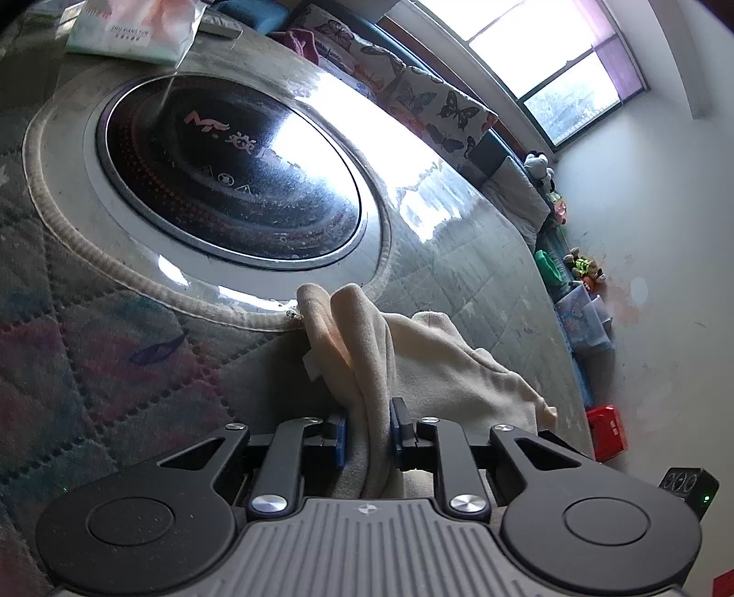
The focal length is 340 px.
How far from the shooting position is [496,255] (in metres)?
0.505

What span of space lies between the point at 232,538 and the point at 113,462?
0.082 m

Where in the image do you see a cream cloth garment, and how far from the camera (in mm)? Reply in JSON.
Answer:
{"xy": [441, 358], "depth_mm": 202}

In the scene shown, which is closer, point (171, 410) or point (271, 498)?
point (271, 498)

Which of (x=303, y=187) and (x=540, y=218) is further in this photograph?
(x=540, y=218)

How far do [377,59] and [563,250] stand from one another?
181.4 centimetres

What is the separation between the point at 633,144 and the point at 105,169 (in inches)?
130.26

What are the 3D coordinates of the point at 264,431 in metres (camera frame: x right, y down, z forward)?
(-0.047, 0.048, 0.142)

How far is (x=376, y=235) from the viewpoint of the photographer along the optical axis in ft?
0.945

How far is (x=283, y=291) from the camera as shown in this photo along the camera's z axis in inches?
7.54

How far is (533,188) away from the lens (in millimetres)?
1990

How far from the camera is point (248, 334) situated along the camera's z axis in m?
0.160

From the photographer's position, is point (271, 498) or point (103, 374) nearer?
point (271, 498)

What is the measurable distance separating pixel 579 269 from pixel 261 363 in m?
2.471

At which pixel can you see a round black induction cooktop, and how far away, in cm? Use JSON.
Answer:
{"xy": [228, 179], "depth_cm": 20.3}

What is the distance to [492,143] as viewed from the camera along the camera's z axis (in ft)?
6.000

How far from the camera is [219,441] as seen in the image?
86 mm

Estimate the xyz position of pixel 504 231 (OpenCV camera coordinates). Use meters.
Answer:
(0.270, -0.183, 0.625)

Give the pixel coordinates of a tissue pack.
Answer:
[133,31]

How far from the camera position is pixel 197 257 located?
162 millimetres
